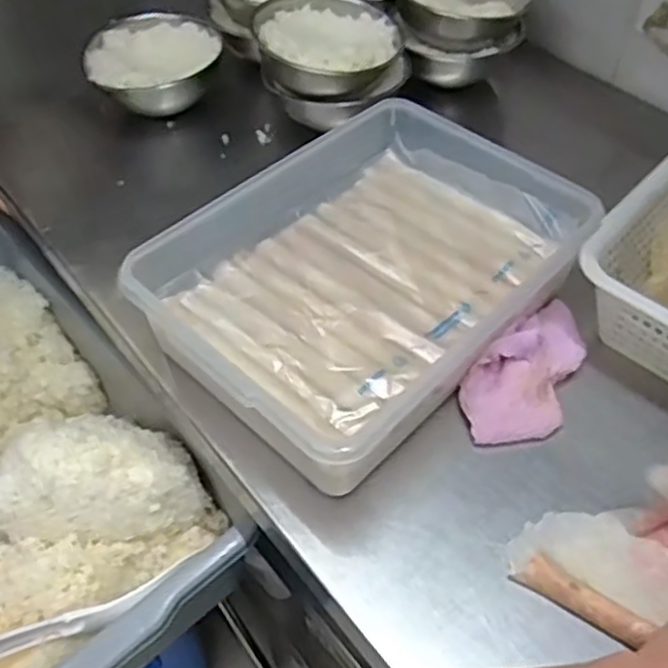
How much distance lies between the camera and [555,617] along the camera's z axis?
498 millimetres

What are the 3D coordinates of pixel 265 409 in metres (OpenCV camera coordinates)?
(-0.049, 0.053, 0.500)

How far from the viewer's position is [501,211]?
686mm

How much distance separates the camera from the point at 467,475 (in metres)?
0.569

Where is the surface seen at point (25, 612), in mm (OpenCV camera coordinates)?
(-266, 239, 608)

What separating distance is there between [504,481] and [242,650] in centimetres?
85.5

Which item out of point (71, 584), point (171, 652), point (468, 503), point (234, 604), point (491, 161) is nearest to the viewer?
point (468, 503)

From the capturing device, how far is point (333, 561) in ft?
1.728

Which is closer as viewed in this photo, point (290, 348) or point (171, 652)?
point (290, 348)

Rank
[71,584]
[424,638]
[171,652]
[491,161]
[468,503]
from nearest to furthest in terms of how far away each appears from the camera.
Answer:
1. [424,638]
2. [468,503]
3. [71,584]
4. [491,161]
5. [171,652]

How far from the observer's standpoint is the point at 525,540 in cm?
52.8

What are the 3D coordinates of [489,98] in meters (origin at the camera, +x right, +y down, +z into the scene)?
(0.207, -0.314, 0.942)

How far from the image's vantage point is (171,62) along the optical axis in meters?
0.836

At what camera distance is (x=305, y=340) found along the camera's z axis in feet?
1.950

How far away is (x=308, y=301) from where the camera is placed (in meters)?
0.624

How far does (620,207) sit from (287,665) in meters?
0.985

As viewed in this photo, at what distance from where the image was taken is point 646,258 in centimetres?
65.3

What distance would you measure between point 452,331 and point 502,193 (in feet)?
0.549

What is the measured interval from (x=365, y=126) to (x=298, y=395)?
310 millimetres

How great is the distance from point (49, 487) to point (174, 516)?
119mm

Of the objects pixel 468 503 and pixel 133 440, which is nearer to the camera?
pixel 468 503

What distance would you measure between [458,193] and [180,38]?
40.8cm
